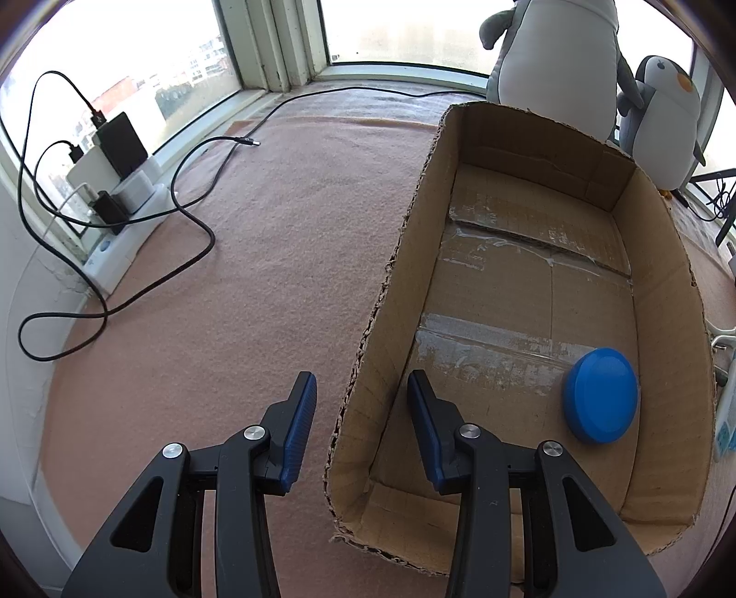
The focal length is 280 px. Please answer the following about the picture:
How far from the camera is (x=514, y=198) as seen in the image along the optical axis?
0.602ft

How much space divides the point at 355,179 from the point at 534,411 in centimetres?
20.7

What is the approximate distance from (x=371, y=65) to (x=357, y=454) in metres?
0.534

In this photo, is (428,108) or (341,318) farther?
(428,108)

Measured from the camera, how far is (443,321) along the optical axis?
14.5 centimetres

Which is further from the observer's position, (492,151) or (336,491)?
(492,151)

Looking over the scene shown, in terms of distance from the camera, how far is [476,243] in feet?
0.551

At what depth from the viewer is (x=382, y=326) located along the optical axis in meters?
0.092

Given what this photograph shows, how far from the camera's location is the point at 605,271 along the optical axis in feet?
0.485

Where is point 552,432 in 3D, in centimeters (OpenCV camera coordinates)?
(9.6, 6.3, 10.9)

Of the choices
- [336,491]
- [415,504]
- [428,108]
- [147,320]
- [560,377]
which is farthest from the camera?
[428,108]

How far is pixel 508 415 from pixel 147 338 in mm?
233

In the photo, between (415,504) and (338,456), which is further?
(415,504)

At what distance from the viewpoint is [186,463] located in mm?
63

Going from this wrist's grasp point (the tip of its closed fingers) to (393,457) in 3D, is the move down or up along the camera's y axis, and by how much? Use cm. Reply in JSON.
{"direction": "down", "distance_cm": 3.2}

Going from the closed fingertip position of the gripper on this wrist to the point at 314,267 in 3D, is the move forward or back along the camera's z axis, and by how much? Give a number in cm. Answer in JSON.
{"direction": "forward", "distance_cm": 4.5}

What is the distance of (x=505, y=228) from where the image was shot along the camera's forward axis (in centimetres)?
16.9

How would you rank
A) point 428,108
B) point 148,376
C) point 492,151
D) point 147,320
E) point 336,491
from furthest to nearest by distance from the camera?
1. point 428,108
2. point 492,151
3. point 147,320
4. point 148,376
5. point 336,491

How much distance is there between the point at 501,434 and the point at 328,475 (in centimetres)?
9.1

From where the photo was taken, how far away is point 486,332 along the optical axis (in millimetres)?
139

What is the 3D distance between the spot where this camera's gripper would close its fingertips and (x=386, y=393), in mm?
23

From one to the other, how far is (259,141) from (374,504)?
0.351m

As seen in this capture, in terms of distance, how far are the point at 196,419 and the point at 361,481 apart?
0.102 meters

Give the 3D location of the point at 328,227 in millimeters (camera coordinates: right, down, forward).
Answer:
(-23, -56, 192)

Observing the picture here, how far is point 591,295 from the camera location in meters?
0.141

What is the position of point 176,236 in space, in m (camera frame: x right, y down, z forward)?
(-0.165, -0.063, 0.210)

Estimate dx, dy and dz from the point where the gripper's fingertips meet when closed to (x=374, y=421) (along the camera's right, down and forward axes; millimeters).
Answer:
(5, 8, -31)
